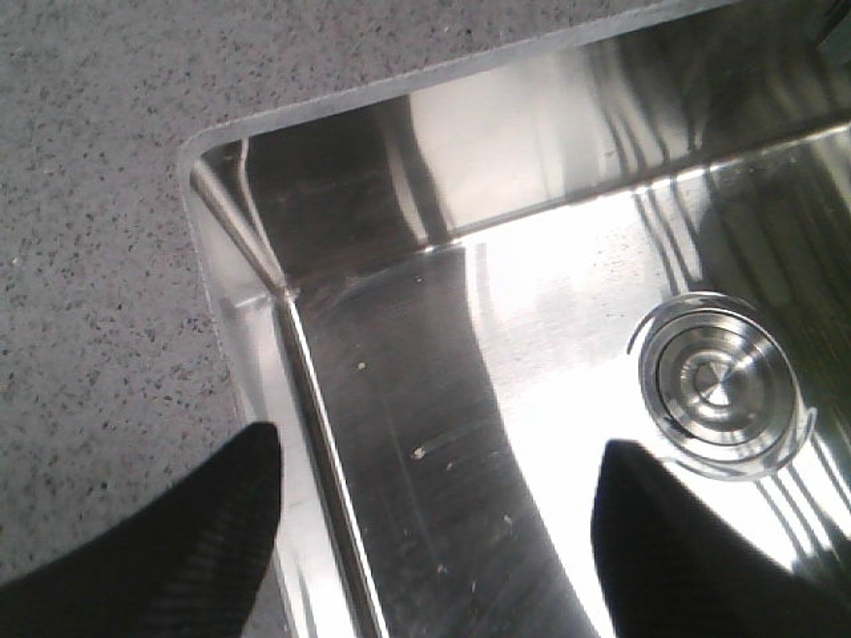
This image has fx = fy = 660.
To grasp the round drain at (718, 386), the jaws have to slide right.
Looking down the gripper's axis, the fingertips are behind the round drain at (718, 386) by 0.298 meters.
